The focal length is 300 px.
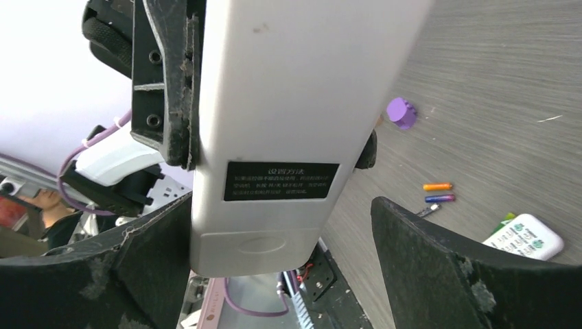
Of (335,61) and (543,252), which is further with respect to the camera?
(543,252)

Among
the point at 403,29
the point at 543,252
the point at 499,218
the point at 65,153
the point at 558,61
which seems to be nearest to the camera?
the point at 403,29

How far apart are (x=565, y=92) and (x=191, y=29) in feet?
1.569

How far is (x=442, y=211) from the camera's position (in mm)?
440

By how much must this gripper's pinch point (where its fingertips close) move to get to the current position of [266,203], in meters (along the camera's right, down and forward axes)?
(-0.006, -0.004, -0.047)

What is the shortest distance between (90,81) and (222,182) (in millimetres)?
762

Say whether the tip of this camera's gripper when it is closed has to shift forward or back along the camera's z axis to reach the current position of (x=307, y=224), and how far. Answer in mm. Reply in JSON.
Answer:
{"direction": "back", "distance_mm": 34}

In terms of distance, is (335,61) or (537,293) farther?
(335,61)

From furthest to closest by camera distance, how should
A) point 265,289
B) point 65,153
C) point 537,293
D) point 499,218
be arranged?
1. point 65,153
2. point 265,289
3. point 499,218
4. point 537,293

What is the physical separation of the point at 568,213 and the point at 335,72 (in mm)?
386

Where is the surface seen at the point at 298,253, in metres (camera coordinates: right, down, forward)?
(0.003, 0.039, 0.130)

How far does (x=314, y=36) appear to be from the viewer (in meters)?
0.070

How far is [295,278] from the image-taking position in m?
0.632

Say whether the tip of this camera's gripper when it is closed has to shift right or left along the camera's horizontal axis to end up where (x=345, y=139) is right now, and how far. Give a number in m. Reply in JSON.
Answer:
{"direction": "right", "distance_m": 0.020}

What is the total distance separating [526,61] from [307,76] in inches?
20.72

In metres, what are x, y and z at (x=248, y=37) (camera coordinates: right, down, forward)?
(-0.010, -0.029, 0.066)

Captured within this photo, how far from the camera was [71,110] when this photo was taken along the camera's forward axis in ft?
2.297

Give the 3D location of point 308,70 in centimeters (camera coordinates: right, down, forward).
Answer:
(0.4, -2.4, 7.5)

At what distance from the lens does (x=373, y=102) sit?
0.086m

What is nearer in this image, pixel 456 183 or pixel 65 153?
pixel 456 183

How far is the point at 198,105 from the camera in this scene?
0.279 ft

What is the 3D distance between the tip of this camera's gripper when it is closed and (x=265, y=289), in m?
0.619

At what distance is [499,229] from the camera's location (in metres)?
0.361

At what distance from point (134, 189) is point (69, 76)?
1.340ft

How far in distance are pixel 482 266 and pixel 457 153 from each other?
0.458 metres

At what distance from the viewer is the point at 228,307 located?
0.794m

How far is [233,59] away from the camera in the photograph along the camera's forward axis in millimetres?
69
